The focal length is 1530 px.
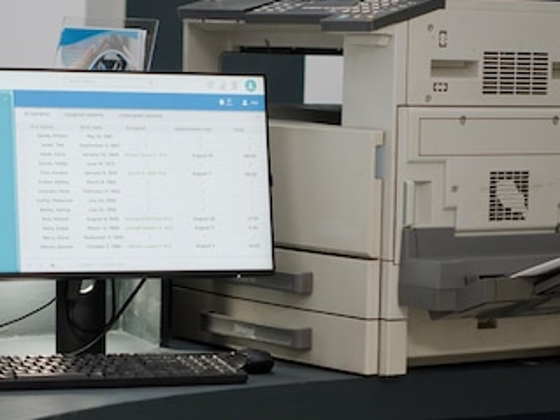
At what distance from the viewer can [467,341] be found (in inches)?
93.7

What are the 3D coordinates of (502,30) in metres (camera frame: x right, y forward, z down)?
(0.34, 2.34, -0.27)

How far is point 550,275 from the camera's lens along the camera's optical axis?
2.32 meters

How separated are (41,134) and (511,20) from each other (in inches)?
29.0

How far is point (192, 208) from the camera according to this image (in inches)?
91.3

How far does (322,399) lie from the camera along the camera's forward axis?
224 centimetres

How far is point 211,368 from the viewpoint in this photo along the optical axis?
221 centimetres

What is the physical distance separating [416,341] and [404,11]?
0.50m

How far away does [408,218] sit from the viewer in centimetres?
224

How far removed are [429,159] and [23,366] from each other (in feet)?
2.16

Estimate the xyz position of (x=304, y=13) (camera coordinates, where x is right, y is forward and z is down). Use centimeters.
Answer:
(4, 233, -30)

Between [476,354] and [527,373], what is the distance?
0.09m

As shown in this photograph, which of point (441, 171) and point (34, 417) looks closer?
point (34, 417)

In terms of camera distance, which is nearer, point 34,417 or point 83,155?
point 34,417

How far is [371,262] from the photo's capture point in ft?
7.37

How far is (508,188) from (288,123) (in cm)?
36

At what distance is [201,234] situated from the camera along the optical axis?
7.62 ft

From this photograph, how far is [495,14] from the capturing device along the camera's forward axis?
2.34 m

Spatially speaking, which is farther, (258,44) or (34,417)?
(258,44)

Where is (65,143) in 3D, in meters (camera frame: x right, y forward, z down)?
(-0.31, 2.25, -0.10)

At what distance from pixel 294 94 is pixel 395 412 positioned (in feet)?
6.52
